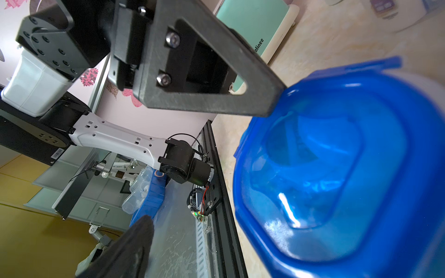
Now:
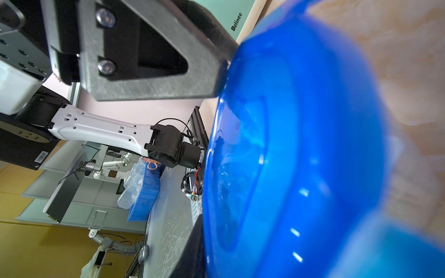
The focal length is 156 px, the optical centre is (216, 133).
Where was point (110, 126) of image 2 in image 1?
[128, 137]
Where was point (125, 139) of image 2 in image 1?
[140, 151]
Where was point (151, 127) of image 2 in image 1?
[165, 141]
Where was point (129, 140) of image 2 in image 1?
[144, 151]
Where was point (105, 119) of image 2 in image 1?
[123, 130]
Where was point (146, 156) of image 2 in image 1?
[157, 169]
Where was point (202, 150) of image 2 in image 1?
[212, 168]
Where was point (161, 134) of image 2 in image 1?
[174, 149]
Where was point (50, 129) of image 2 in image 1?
[70, 134]
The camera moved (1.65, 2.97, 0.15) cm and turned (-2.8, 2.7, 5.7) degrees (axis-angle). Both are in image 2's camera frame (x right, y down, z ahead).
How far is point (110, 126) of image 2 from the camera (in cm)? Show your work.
Match in image 1: (128, 137)
Lens distortion: small
Without the rotation = (128, 137) rotated by (2.8, -2.7, -5.7) degrees = (119, 139)
Shift in y = 139 - 126 = 13 px
Pixels from centre = 139 - 133 = 6 px
Depth = (focal length · move down - pixels from centre · move ahead) / shift = (156 · 2.97 - 6 · 0.15) / 13 = (463.32 - 0.9) / 13 = 462.42 / 13 = 35.6 cm
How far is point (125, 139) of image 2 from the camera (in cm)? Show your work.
Match in image 1: (140, 151)
Lens distortion: small
Without the rotation = (140, 151) rotated by (2.8, -2.7, -5.7) degrees = (133, 152)
Shift in y = 152 - 139 = 13 px
Pixels from centre = 152 - 133 = 19 px
Depth = (focal length · move down - pixels from centre · move ahead) / shift = (156 · 2.97 - 19 · 0.15) / 13 = (463.32 - 2.85) / 13 = 460.47 / 13 = 35.4 cm
